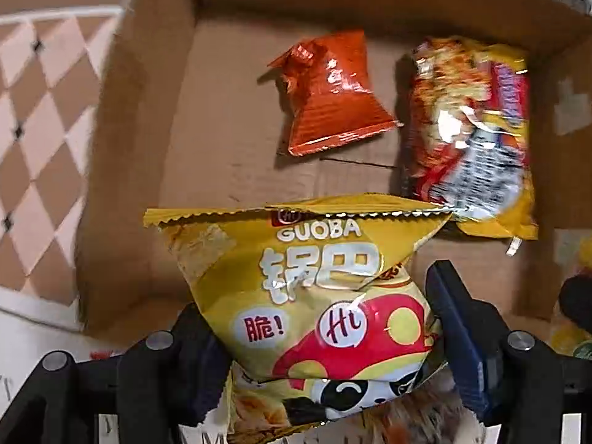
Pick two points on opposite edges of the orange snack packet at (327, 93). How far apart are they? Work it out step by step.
Physical size ≈ 7.9 cm
Edges: (310, 39), (344, 145)
Size in pixels = √((344 - 310)² + (145 - 39)²) = 111 px
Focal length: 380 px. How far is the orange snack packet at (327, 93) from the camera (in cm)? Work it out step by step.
Depth = focal length · physical size / size in pixels = 380 · 7.9 / 111 = 27.0 cm
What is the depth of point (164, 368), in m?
0.07
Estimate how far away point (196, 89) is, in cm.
27.3
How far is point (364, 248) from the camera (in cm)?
9.4
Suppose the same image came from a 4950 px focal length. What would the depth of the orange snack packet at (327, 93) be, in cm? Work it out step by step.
Depth = focal length · physical size / size in pixels = 4950 · 7.9 / 111 = 352.3 cm
